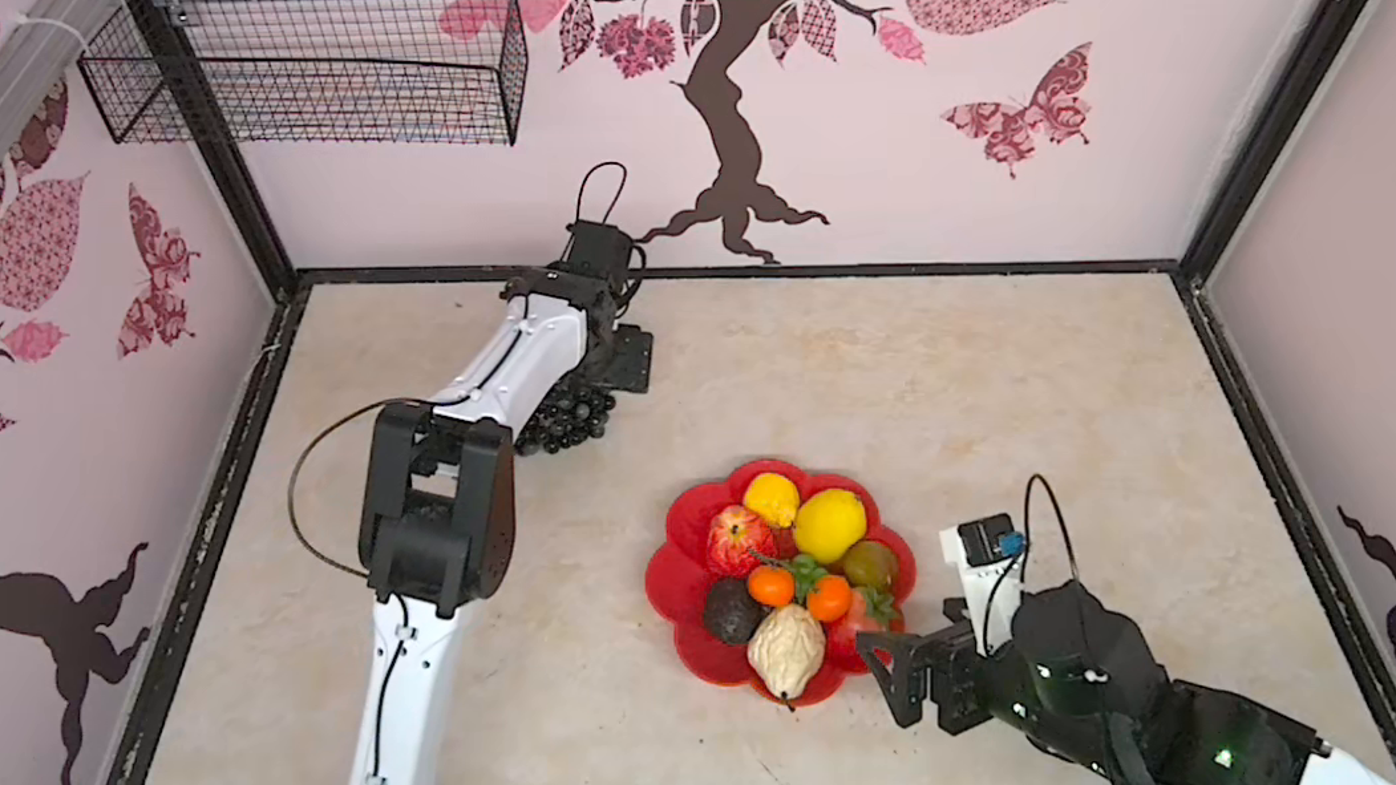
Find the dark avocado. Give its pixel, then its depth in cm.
(731, 607), 86.8 cm
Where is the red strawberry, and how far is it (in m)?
(873, 610), 0.874 m
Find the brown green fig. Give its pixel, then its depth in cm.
(869, 563), 90.8 cm
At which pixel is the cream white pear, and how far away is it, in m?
(786, 647), 0.849 m
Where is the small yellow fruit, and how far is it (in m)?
(771, 493), 0.961 m
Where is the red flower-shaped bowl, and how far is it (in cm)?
(678, 578), 93.7 cm
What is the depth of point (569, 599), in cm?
95.6
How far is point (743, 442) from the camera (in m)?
1.07
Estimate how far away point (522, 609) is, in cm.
94.7
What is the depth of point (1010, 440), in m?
1.09
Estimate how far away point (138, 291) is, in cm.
97.5
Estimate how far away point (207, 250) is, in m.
1.09
